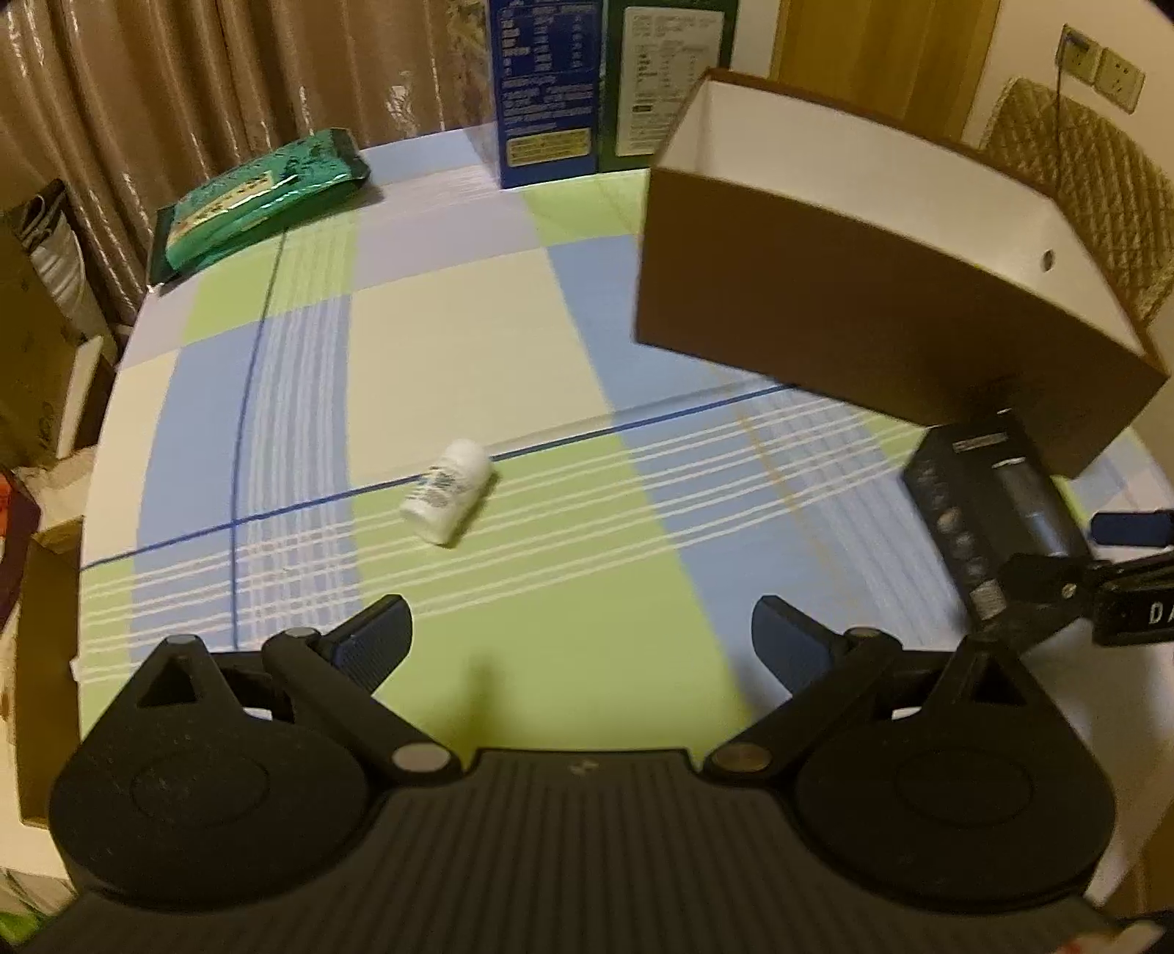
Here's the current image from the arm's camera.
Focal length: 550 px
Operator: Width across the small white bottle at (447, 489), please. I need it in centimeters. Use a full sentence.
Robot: To grasp the small white bottle at (447, 489), the gripper must open about 3 centimeters.
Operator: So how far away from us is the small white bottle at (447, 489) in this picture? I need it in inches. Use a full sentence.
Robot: Looking through the camera, the small white bottle at (447, 489) is about 9 inches away.
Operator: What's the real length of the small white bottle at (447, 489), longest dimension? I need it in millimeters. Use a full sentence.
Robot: The span of the small white bottle at (447, 489) along its longest direction is 52 millimeters.
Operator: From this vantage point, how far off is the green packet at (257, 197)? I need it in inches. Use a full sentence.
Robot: The camera is separated from the green packet at (257, 197) by 14 inches.
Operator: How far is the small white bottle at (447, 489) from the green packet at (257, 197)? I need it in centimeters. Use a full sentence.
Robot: Going straight from the small white bottle at (447, 489) to the green packet at (257, 197) covers 35 centimeters.
